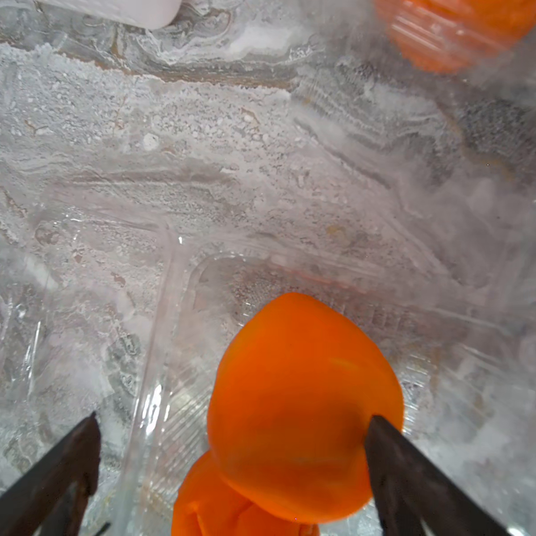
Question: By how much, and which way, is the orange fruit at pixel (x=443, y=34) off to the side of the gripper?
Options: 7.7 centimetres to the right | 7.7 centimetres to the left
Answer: 7.7 centimetres to the right

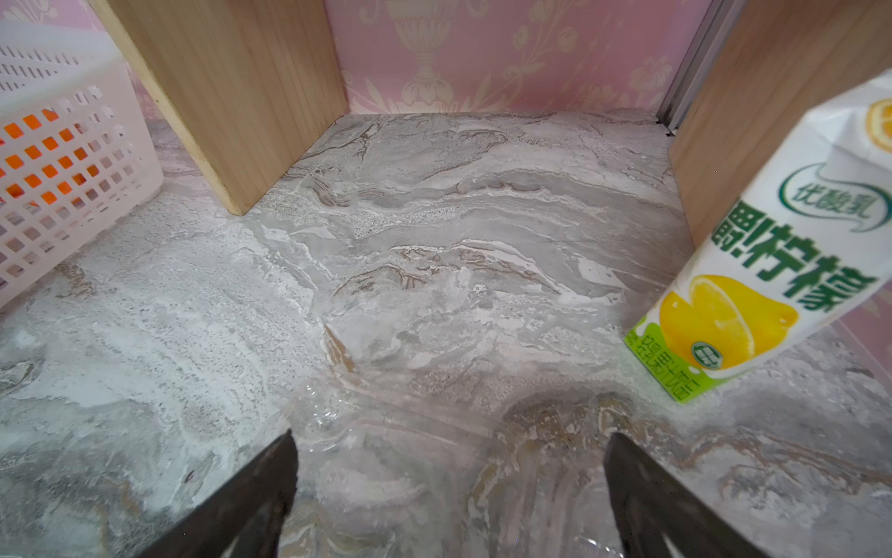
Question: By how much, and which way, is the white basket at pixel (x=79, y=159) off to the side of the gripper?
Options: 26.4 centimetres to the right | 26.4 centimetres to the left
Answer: 26.4 centimetres to the left

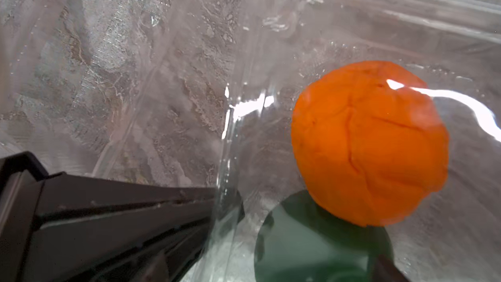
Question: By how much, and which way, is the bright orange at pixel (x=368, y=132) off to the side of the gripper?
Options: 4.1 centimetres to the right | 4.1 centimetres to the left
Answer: 4.1 centimetres to the right

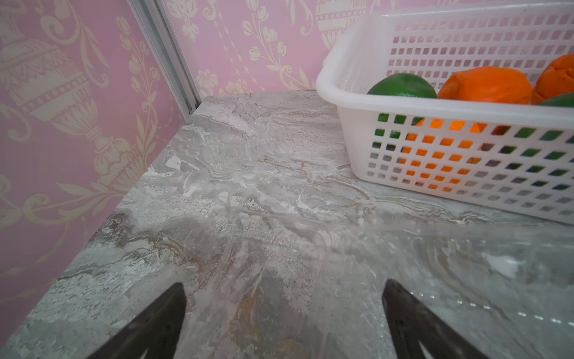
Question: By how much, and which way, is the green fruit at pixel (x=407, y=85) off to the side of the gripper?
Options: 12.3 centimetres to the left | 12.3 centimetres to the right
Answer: 12.3 centimetres to the right

